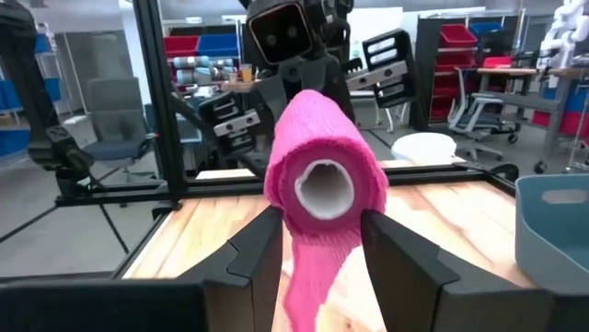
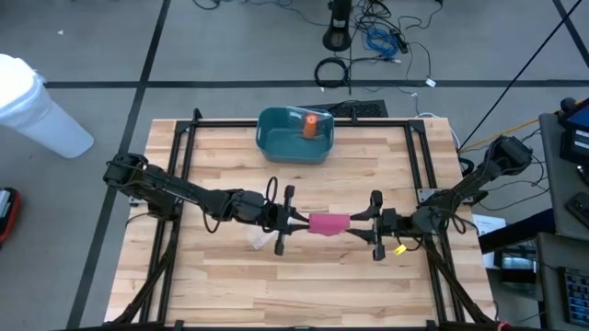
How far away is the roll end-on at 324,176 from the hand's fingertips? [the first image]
roughly 1.6 centimetres
